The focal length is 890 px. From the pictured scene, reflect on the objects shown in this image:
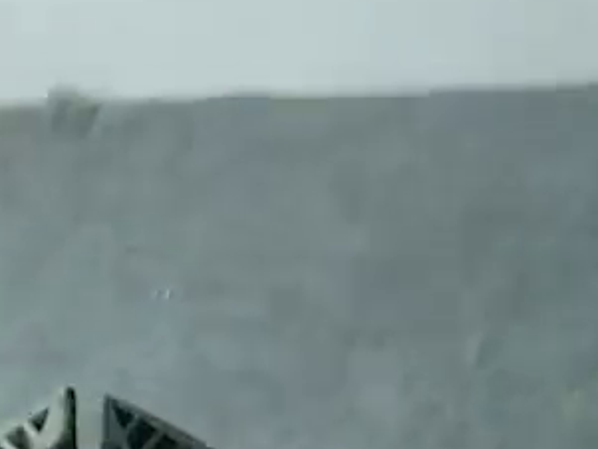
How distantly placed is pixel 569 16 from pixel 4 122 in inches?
11.86

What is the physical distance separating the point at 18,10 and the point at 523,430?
1.093 feet

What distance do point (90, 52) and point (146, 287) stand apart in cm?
16.8

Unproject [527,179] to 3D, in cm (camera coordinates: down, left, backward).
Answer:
(-2.0, -10.3, -43.0)

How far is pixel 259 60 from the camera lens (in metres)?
0.491

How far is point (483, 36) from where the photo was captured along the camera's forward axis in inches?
18.75

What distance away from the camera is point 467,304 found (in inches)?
14.63

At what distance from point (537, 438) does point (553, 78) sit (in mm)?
228

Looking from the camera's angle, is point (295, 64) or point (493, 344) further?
point (295, 64)

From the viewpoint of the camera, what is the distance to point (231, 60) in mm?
491

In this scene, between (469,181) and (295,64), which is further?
(295,64)

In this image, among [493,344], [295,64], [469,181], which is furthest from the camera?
[295,64]

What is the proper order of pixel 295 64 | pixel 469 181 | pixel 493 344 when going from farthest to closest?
pixel 295 64 → pixel 469 181 → pixel 493 344

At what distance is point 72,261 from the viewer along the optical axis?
0.404m

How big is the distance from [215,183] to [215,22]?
0.093 metres

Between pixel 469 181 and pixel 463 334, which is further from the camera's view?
pixel 469 181

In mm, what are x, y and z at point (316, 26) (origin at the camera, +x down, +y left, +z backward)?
(-102, -9, -476)

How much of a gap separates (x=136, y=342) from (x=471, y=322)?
5.28 inches

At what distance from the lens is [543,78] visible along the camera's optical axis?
1.603 ft

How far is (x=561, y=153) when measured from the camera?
1.455 feet

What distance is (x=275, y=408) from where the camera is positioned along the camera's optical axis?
33.4 cm

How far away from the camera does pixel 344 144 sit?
0.460 m

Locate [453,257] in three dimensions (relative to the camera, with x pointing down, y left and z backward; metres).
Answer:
(0.014, -0.065, -0.394)
